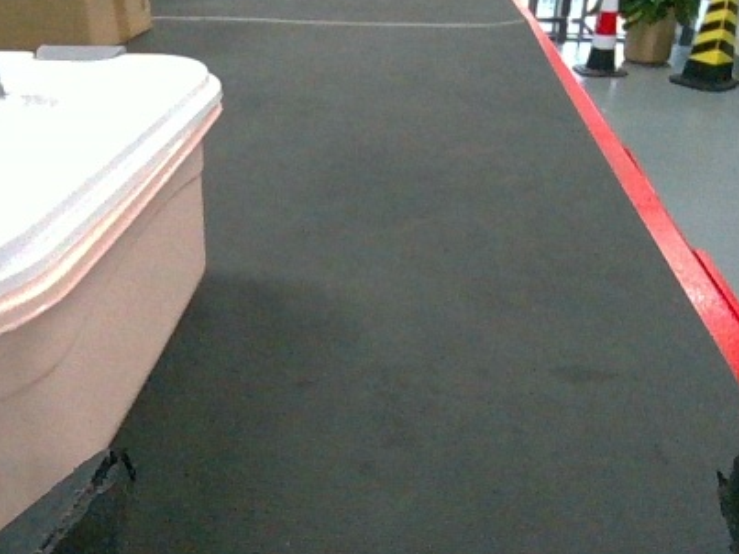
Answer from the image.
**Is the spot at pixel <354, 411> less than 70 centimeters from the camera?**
Yes.

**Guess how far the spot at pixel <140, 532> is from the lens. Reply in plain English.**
Along the camera's viewing axis, the spot at pixel <140, 532> is 36.7 centimeters out.

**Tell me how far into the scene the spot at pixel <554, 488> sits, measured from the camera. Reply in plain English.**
The depth of the spot at pixel <554, 488> is 39.8 centimeters.

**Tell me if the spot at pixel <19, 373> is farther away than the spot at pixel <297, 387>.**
No.

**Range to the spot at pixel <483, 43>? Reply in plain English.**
The camera is separated from the spot at pixel <483, 43> by 138.1 centimeters.

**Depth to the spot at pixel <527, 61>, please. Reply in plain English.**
The z-distance from the camera to the spot at pixel <527, 61> is 126.4 centimeters.

